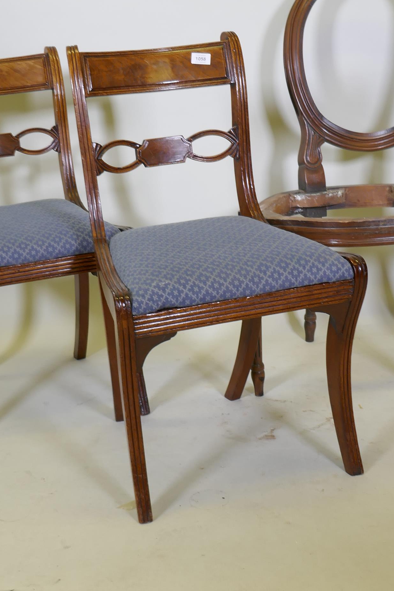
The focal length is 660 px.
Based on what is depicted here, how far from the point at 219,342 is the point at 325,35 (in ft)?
3.61

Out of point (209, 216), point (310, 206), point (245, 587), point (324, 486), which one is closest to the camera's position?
point (245, 587)

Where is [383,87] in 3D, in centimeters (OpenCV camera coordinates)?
(64, -72, 231)

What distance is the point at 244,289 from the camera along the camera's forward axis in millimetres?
1274

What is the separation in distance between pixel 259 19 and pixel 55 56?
0.74 metres

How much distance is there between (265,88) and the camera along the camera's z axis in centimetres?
230

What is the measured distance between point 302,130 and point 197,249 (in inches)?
34.0

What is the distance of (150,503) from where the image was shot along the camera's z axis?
1.39 metres

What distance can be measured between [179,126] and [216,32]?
13.0 inches

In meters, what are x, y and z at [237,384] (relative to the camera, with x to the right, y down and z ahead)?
(0.11, 0.25, 1.84)

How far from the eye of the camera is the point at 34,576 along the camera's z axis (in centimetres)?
120

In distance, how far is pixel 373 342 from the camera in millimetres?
2233

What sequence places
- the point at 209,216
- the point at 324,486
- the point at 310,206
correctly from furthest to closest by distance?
the point at 209,216 → the point at 310,206 → the point at 324,486

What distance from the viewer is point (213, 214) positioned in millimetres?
2422

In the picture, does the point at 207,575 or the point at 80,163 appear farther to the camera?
the point at 80,163

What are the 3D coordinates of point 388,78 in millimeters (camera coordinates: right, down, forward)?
(662, -749, 2303)

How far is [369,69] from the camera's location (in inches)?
90.3

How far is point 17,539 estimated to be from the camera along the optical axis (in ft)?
4.30

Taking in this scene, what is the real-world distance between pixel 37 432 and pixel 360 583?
0.94m

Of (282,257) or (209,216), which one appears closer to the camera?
(282,257)

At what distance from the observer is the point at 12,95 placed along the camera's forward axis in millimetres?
2247

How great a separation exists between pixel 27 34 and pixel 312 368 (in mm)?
1426
